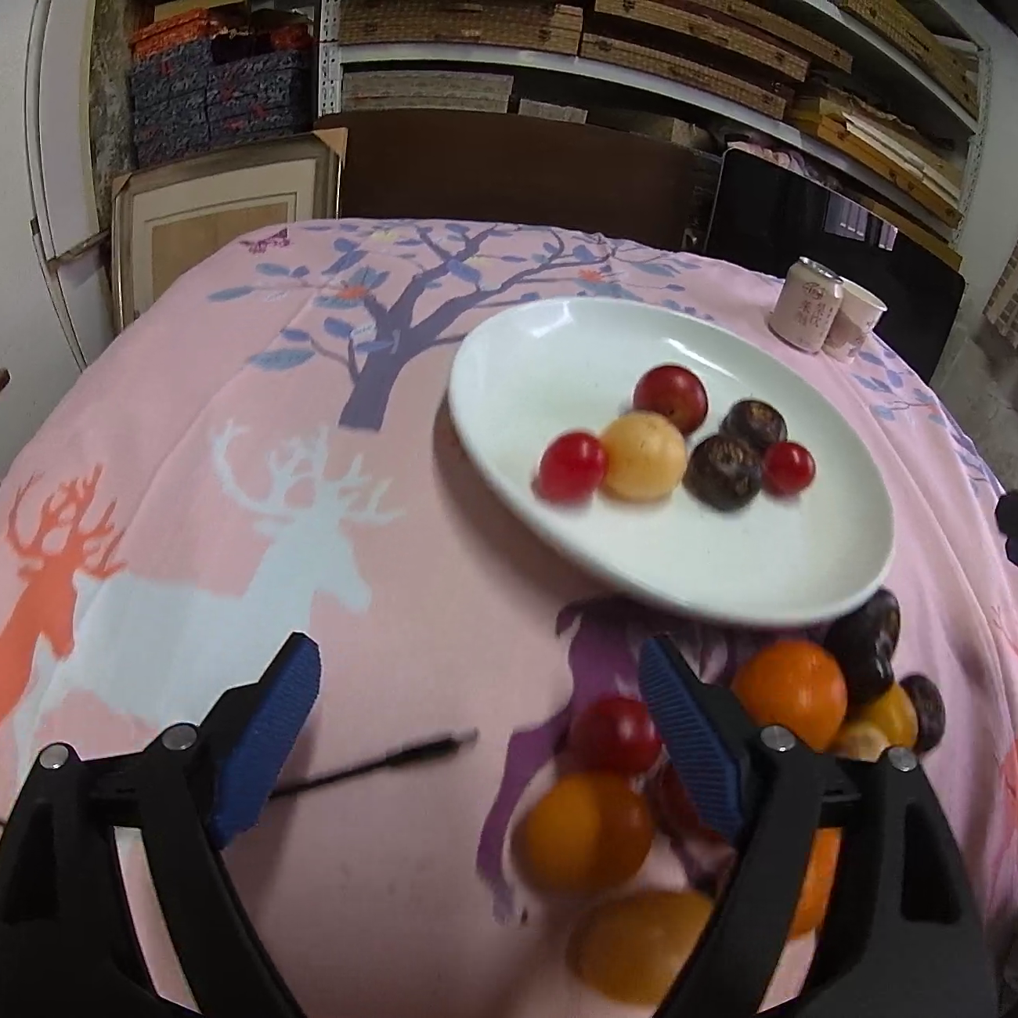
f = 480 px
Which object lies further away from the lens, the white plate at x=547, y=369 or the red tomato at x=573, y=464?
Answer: Between the white plate at x=547, y=369 and the red tomato at x=573, y=464, the greater distance from the camera belongs to the white plate.
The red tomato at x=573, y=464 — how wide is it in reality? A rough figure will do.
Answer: The width across the red tomato at x=573, y=464 works out to 1 inch.
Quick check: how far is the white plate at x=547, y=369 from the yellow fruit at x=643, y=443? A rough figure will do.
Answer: The vector from the white plate at x=547, y=369 to the yellow fruit at x=643, y=443 has a length of 4 inches.
